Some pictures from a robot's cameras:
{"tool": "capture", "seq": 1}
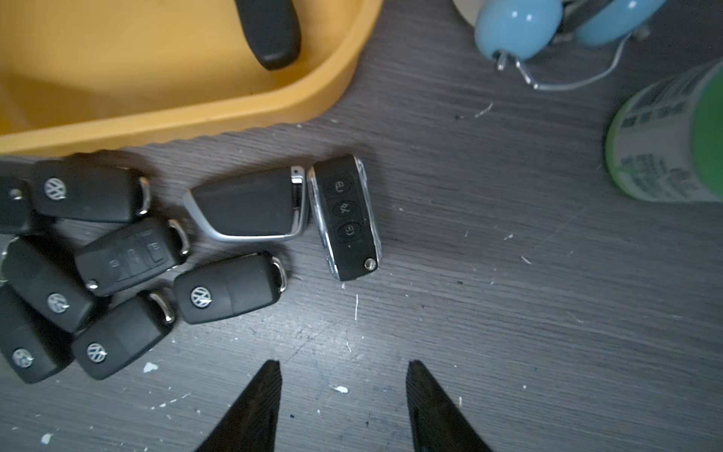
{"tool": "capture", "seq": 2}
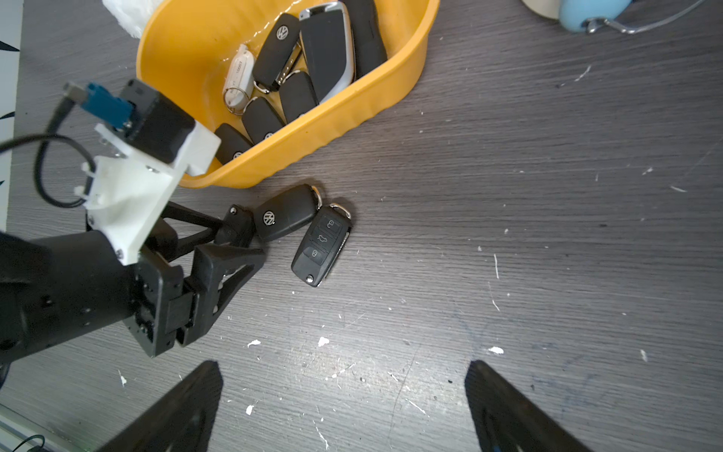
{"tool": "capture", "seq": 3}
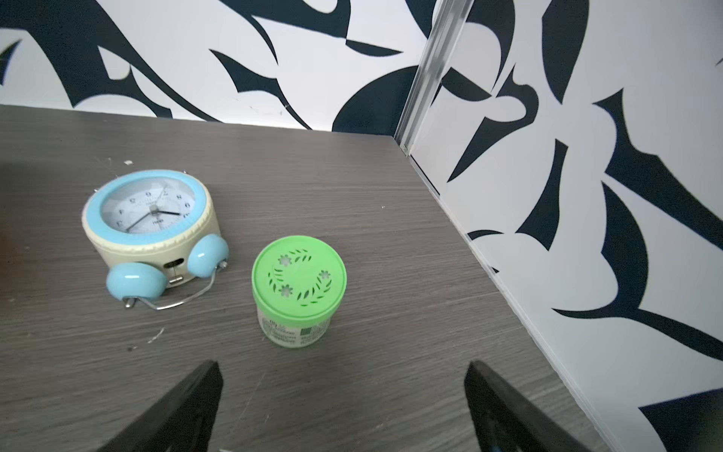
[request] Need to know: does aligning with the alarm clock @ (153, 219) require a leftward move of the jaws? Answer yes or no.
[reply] yes
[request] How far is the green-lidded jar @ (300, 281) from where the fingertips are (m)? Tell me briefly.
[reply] About 0.090 meters from the green-lidded jar @ (300, 281).
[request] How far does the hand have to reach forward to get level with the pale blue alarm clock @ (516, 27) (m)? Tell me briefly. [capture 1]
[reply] It's 0.071 meters.
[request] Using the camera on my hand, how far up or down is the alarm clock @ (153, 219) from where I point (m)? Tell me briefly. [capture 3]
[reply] 0.010 meters up in the wrist view.
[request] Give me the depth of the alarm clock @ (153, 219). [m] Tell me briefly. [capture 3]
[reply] I'd estimate 0.184 meters.
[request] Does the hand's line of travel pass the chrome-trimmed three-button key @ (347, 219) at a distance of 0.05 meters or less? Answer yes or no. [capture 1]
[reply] yes
